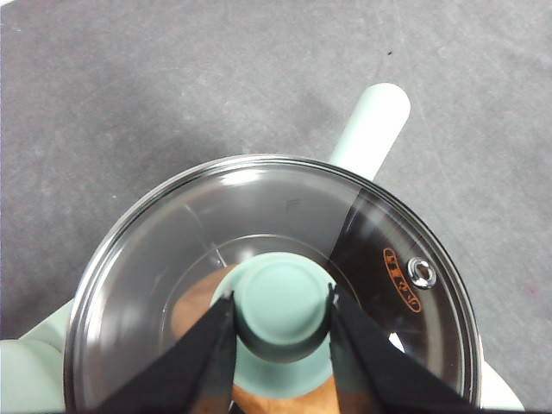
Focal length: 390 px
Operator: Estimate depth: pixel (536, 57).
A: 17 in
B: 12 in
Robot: A: 17 in
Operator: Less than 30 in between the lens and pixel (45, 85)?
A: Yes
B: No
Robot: A: Yes
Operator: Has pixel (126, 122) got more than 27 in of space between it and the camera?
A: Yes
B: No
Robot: B: No
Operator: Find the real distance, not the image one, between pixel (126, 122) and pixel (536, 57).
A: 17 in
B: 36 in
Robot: A: 17 in
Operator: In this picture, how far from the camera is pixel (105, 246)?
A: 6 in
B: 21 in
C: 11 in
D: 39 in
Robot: A: 6 in
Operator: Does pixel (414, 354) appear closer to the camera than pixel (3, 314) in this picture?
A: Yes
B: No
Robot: A: Yes
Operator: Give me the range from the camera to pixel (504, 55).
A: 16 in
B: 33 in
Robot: A: 16 in
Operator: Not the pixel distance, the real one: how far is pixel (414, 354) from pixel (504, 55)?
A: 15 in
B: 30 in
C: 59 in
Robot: A: 15 in
